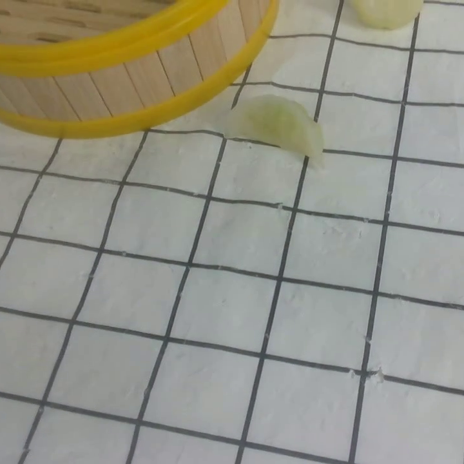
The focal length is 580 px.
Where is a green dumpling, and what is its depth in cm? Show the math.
Location: (278, 125)
Endpoints: (230, 109), (324, 140)
Apparent size = sqrt((324 - 230)^2 + (140 - 109)^2) = 99 px
True size ≈ 6.1 cm
Depth = focal length * true size / apparent size = 580 * 6.1 / 99 = 35.7 cm
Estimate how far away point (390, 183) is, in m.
0.326
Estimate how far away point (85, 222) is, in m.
0.329
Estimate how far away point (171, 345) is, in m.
0.293
